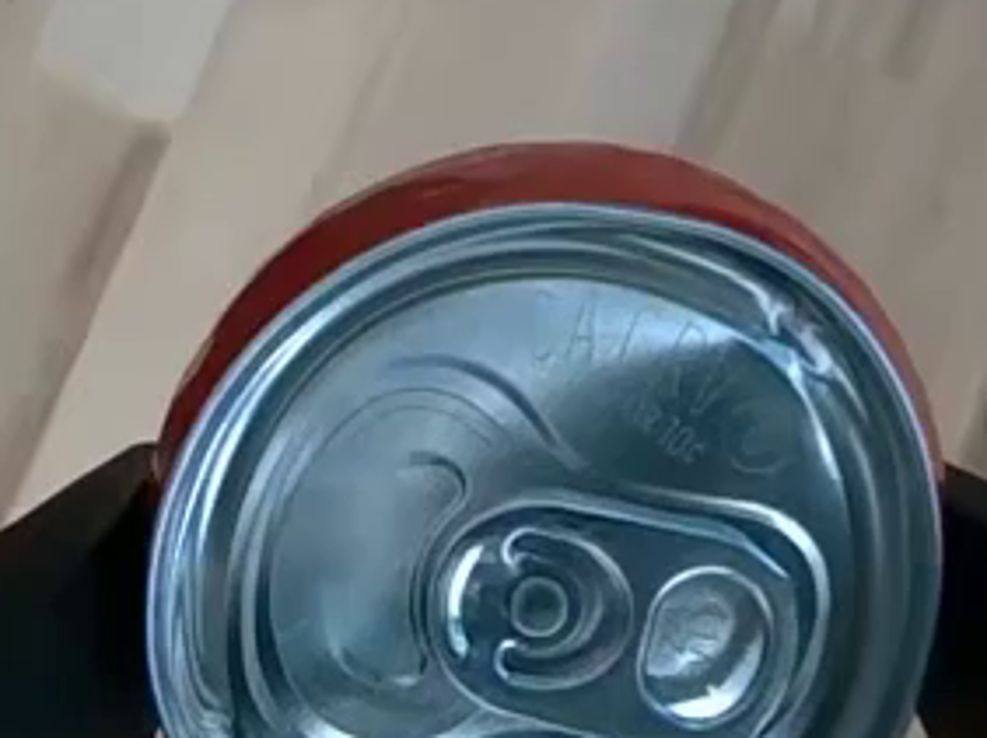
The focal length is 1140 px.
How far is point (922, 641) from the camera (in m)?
0.087
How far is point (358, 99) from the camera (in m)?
0.300
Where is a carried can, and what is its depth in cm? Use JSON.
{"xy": [544, 554], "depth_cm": 8.4}
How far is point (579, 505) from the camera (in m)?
0.085
